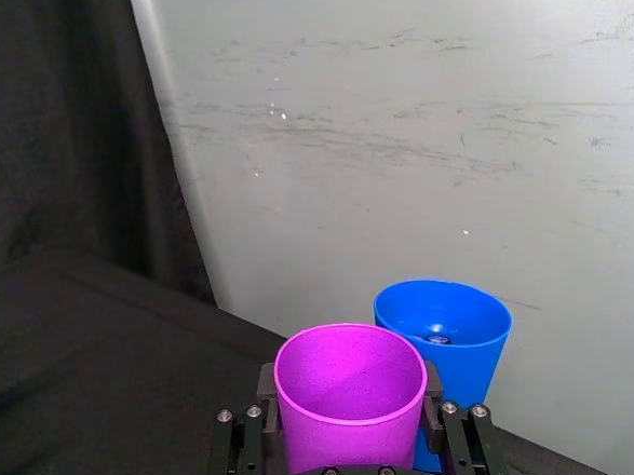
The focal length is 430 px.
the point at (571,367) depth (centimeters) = 57
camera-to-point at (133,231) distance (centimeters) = 86
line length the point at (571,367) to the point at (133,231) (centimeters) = 80
